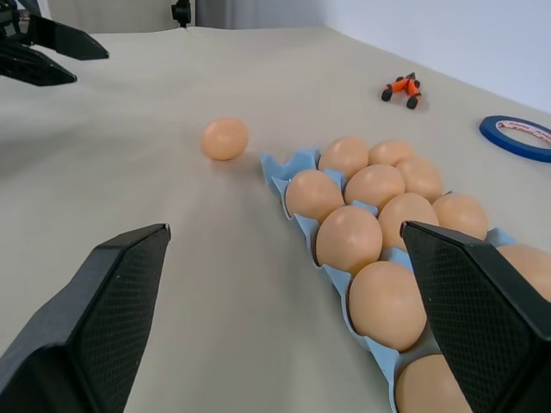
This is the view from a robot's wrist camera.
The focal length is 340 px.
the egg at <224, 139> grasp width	4.4 cm.
